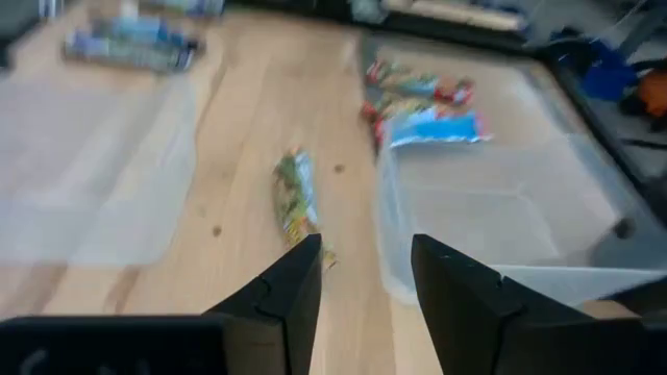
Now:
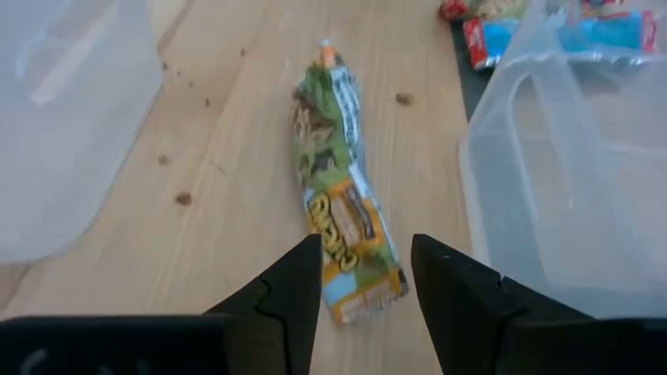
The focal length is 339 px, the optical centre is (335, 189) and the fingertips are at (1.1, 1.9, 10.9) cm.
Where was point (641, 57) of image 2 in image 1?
[475, 138]
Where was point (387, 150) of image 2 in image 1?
[329, 198]
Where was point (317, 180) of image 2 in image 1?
[290, 216]
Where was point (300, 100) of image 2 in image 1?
[279, 174]
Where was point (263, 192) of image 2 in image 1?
[260, 225]
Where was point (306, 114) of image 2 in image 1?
[283, 181]
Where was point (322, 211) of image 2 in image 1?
[294, 232]
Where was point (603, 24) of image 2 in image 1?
[452, 119]
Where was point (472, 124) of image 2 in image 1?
[378, 181]
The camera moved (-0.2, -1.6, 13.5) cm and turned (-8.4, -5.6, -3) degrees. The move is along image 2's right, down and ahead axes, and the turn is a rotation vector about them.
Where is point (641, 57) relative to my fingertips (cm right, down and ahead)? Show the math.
Match in image 1: (475, 138)
Lens distortion: small
Corrected for the turn = (475, 138) rotated by (8.4, 5.6, 3) degrees = (525, 91)
Disparity in x = 525 − 641 = -116 px
Pixels from centre = 525 − 335 = 190 px
Depth = (focal length × move right − pixels from centre × move ahead) ÷ disparity = (339 × (-0.2) − 190 × 13.5) ÷ (-116) = (-67.8 − 2565) ÷ (-116) = -2632.8 ÷ (-116) = 22.7 cm
Right of the camera ≈ 20.7 cm
Down from the camera ≈ -8.9 cm
From the fingertips = (right, down, depth) − fingertips = (20.7, -8.9, 22.7) − (1.1, 1.9, 10.9) = (19.6, -10.8, 11.8) cm
Would closing now pinch that exact spot? no
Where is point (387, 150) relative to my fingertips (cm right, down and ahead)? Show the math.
Match in image 1: (329, 198)
Lens distortion: small
Corrected for the turn = (329, 198) rotated by (8.4, 5.6, 3) degrees = (363, 149)
Disparity in x = 363 − 387 = -24 px
Pixels from centre = 363 − 335 = 28 px
Depth = (focal length × move right − pixels from centre × move ahead) ÷ disparity = (339 × (-0.2) − 28 × 13.5) ÷ (-24) = (-67.8 − 378) ÷ (-24) = -445.8 ÷ (-24) = 18.6 cm
Right of the camera = (x − centre x) × depth ÷ focal length = (387 − 335) × 18.6 ÷ 339 = 2.9 cm
Down from the camera = (y − centre y) × depth ÷ focal length = (150 − 189) × 18.6 ÷ 339 = -2.1 cm
From the fingertips = (right, down, depth) − fingertips = (2.9, -2.1, 18.6) − (1.1, 1.9, 10.9) = (1.8, -4.0, 7.7) cm
Would closing now pinch that exact spot? no
